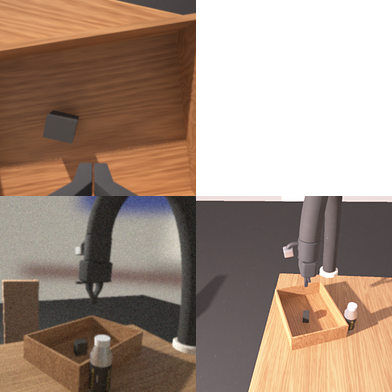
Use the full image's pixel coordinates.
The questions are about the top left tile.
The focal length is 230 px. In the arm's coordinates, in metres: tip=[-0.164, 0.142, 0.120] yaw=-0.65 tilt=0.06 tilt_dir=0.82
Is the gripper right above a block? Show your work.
Block: at (61, 126)
Going straight down, the gripper lands at: (92, 124)
Offset right in the picture: about -0.033 m
Offset up in the picture: about 0.006 m
Picture right, in the arm's axes = (cos(yaw), sin(yaw)) = (cos(-0.65), sin(-0.65)) = (0.796, -0.605)
Picture up, in the arm's axes = (-sin(yaw), cos(yaw)) = (0.605, 0.796)
Move = offset right * picture right + offset up * picture up = -0.033 * (0.796, -0.605) + 0.006 * (0.605, 0.796) = (-0.023, 0.025) m
Goal = tip + move = (-0.164, 0.142) + (-0.023, 0.025) = (-0.187, 0.167) m
Length of the move = sqrt((-0.023)^2 + 0.025^2) = 0.034 m
Lined up (within 0.02 m)? 0.034 >= 0.02, so no
